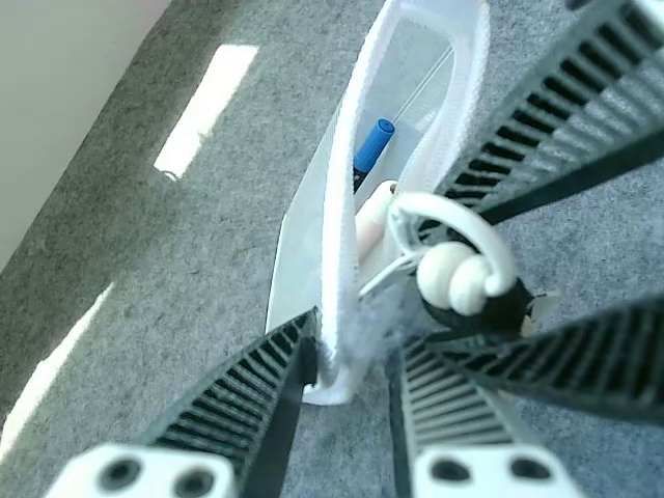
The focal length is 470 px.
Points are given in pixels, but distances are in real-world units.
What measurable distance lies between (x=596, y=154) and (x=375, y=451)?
0.751 feet

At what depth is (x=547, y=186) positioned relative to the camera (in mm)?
79

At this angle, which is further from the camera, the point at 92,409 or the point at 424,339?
the point at 92,409

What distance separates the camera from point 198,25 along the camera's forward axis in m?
0.476

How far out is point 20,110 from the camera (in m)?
0.424

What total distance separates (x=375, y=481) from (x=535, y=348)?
0.688ft

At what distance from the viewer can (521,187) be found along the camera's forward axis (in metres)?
0.082

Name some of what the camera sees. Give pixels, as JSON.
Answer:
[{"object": "blue-capped pen", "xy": [372, 148]}]

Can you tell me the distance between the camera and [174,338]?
0.344 meters

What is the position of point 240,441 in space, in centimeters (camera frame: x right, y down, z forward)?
(-1.5, 3.3, 7.9)

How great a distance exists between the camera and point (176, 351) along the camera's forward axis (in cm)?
33.9

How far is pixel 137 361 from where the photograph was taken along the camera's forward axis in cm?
34.9

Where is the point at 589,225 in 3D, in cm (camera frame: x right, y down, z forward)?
(14.4, -1.2, 26.4)

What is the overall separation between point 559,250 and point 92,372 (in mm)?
339

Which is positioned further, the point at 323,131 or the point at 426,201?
the point at 323,131

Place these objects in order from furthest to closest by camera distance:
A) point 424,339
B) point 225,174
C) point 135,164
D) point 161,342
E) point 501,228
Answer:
point 135,164, point 225,174, point 161,342, point 501,228, point 424,339

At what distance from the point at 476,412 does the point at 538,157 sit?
4.5 cm

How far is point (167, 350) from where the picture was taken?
34.3 cm
